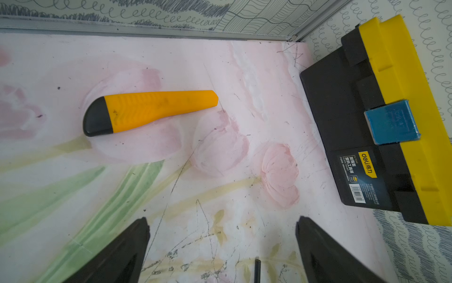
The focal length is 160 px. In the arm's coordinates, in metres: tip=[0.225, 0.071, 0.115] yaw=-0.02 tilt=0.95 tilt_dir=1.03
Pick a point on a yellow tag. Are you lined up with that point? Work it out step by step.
Yellow tag: pixel (366, 167)
Going straight down, the gripper lands at: (171, 212)
Offset right in the image ≈ 0.384 m
Offset up in the image ≈ 0.065 m
Image right, in the arm's axes = (cos(yaw), sin(yaw)) = (cos(-0.02), sin(-0.02)) = (1.000, -0.020)
Image up, in the arm's axes = (-sin(yaw), cos(yaw)) = (0.020, 1.000)
Move = offset right × image right + offset up × image up = 0.384 × (1.000, -0.020) + 0.065 × (0.020, 1.000) = (0.385, 0.057) m
Target = tip + move = (0.225, 0.071) + (0.385, 0.057) = (0.610, 0.128) m
Length of the move = √(0.385² + 0.057²) = 0.389 m
Lined up (within 0.02 m)? 0.389 ≥ 0.02, so no
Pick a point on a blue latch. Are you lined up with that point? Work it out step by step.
Blue latch: pixel (391, 125)
Going straight down, the gripper lands at: (171, 212)
Offset right in the image ≈ 0.340 m
Offset up in the image ≈ 0.125 m
Image right, in the arm's axes = (cos(yaw), sin(yaw)) = (cos(-0.02), sin(-0.02)) = (1.000, -0.020)
Image up, in the arm's axes = (-sin(yaw), cos(yaw)) = (0.020, 1.000)
Move = offset right × image right + offset up × image up = 0.340 × (1.000, -0.020) + 0.125 × (0.020, 1.000) = (0.343, 0.118) m
Target = tip + move = (0.225, 0.071) + (0.343, 0.118) = (0.568, 0.189) m
Length of the move = √(0.343² + 0.118²) = 0.363 m
Lined up (within 0.02 m)? 0.363 ≥ 0.02, so no
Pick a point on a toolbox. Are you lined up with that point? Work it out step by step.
Toolbox: pixel (337, 102)
Going straight down, the gripper lands at: (171, 212)
Offset right in the image ≈ 0.331 m
Offset up in the image ≈ 0.197 m
Image right, in the arm's axes = (cos(yaw), sin(yaw)) = (cos(-0.02), sin(-0.02)) = (1.000, -0.020)
Image up, in the arm's axes = (-sin(yaw), cos(yaw)) = (0.020, 1.000)
Move = offset right × image right + offset up × image up = 0.331 × (1.000, -0.020) + 0.197 × (0.020, 1.000) = (0.335, 0.190) m
Target = tip + move = (0.225, 0.071) + (0.335, 0.190) = (0.560, 0.261) m
Length of the move = √(0.335² + 0.190²) = 0.385 m
Lined up (within 0.02 m)? 0.385 ≥ 0.02, so no
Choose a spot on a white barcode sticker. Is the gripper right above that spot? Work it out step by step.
White barcode sticker: pixel (357, 193)
Going straight down, the gripper lands at: (171, 212)
Offset right in the image ≈ 0.406 m
Offset up in the image ≈ 0.016 m
Image right, in the arm's axes = (cos(yaw), sin(yaw)) = (cos(-0.02), sin(-0.02)) = (1.000, -0.020)
Image up, in the arm's axes = (-sin(yaw), cos(yaw)) = (0.020, 1.000)
Move = offset right × image right + offset up × image up = 0.406 × (1.000, -0.020) + 0.016 × (0.020, 1.000) = (0.406, 0.008) m
Target = tip + move = (0.225, 0.071) + (0.406, 0.008) = (0.631, 0.079) m
Length of the move = √(0.406² + 0.008²) = 0.406 m
Lined up (within 0.02 m)? 0.406 ≥ 0.02, so no
